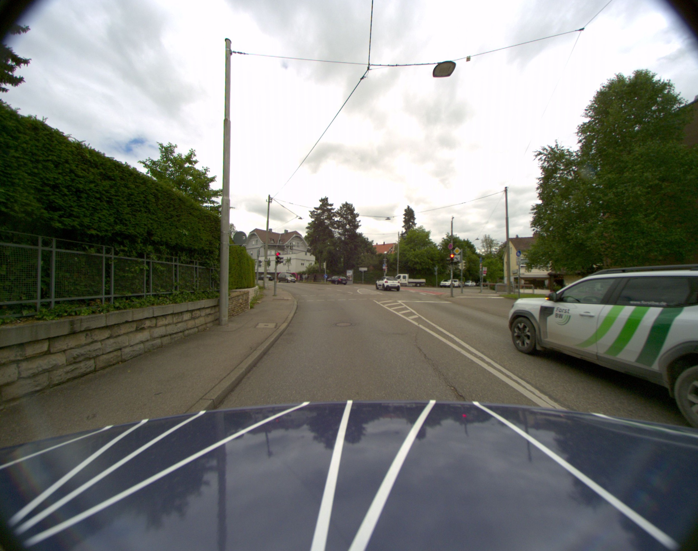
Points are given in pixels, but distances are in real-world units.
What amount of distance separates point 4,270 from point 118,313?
1506 mm

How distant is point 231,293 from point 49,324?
7381 millimetres

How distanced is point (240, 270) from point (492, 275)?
1811 inches

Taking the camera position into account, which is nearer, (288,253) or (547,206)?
(547,206)

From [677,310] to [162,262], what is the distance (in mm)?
7938

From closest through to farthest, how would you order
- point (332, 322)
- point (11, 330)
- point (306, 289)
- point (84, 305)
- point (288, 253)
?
1. point (11, 330)
2. point (84, 305)
3. point (332, 322)
4. point (306, 289)
5. point (288, 253)

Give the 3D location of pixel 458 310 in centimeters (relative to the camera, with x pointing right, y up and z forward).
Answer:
(524, -156, 1185)

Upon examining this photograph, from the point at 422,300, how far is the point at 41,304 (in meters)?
15.7

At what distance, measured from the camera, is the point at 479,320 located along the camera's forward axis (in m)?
9.35

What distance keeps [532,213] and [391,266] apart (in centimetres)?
3320

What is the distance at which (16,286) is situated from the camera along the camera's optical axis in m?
2.86

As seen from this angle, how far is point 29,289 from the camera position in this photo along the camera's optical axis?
3.02 m

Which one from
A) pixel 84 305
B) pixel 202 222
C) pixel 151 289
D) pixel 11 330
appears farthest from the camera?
pixel 202 222

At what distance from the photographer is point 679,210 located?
10962 mm

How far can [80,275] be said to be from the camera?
3639mm

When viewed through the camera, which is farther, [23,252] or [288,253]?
[288,253]

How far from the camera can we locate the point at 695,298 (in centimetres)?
248

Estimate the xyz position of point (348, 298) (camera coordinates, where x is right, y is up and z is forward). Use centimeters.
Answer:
(-14, -144, 1721)

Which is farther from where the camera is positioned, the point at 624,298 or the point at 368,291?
the point at 368,291

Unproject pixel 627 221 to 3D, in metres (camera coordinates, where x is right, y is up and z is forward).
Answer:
(11.09, 2.26, 9.82)

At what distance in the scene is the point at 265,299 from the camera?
16336 millimetres

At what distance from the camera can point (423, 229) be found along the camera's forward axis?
48.9 m

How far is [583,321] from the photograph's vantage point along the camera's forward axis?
3.54 m
